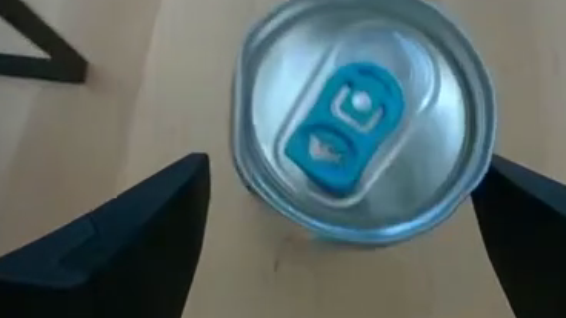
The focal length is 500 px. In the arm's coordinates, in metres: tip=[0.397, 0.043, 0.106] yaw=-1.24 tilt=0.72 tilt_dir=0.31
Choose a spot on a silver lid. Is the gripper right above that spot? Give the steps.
Silver lid: pixel (359, 22)
Going straight down, the gripper lands at: (339, 173)
Offset right in the picture: about 0.002 m
Offset up in the picture: about 0.026 m
Picture right, in the arm's axes = (cos(yaw), sin(yaw)) = (cos(-1.24), sin(-1.24)) = (0.325, -0.946)
Picture up, in the arm's axes = (-sin(yaw), cos(yaw)) = (0.946, 0.325)
Move = offset right * picture right + offset up * picture up = 0.002 * (0.325, -0.946) + 0.026 * (0.946, 0.325) = (0.025, 0.007) m
Goal = tip + move = (0.397, 0.043) + (0.025, 0.007) = (0.422, 0.050) m
Distance to move = sqrt(0.025^2 + 0.007^2) = 0.026 m
Lined up (within 0.02 m)? 0.026 >= 0.02, so no
